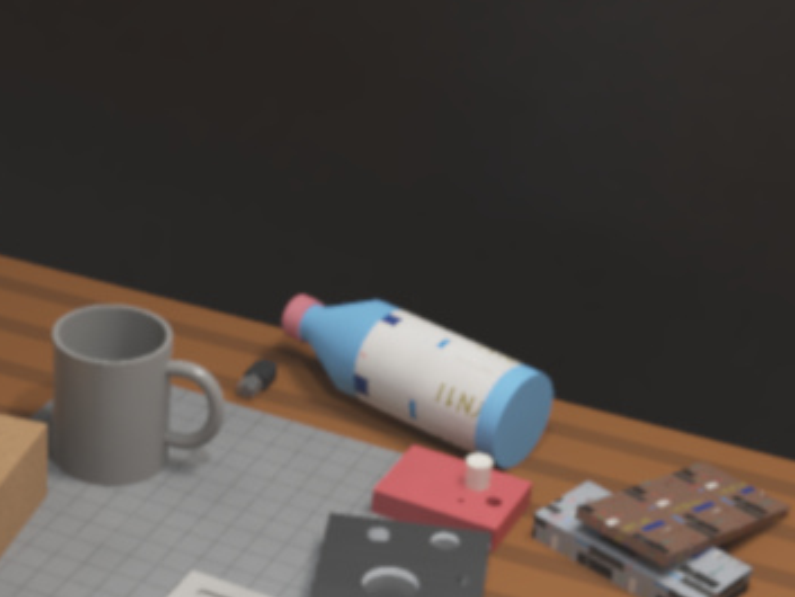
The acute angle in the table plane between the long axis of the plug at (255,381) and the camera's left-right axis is 68 degrees.
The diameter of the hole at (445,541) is 1.7 centimetres.
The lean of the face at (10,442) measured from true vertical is 90 degrees.
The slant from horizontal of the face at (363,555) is 0 degrees.
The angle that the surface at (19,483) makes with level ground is 89 degrees.
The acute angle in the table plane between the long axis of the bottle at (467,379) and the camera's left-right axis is 38 degrees.
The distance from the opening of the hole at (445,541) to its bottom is 0.4 centimetres.
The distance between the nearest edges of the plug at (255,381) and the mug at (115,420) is 7.3 centimetres.
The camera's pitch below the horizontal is 29 degrees.
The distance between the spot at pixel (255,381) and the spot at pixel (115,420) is 15.0 centimetres.
